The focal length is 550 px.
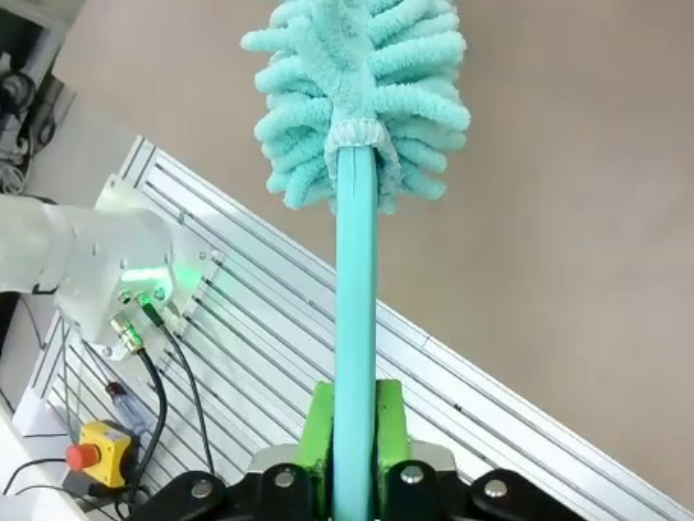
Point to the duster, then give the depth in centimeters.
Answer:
(358,43), 13.1 centimeters

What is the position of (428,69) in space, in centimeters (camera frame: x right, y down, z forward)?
(2.1, -4.8, 13.3)

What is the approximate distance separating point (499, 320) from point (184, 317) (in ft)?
1.412

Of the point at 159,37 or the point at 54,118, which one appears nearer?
the point at 159,37

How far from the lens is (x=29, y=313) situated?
1789 mm

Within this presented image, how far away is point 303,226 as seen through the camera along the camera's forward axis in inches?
19.81

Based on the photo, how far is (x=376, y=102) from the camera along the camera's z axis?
12.9 cm

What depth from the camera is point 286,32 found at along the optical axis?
0.133m

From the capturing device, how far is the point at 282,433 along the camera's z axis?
2.118 ft

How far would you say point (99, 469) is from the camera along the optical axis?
0.678 metres

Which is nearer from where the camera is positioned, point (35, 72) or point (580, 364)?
point (580, 364)

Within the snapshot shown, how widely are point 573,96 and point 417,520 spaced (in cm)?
41.5

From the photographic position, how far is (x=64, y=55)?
0.656 metres

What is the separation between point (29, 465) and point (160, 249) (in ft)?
1.262

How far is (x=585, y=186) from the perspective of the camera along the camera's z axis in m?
0.414

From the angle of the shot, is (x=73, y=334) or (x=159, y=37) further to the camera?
(x=73, y=334)

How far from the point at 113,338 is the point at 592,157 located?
0.617 meters

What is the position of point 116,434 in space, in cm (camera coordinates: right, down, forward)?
(-32.2, 24.7, 69.9)
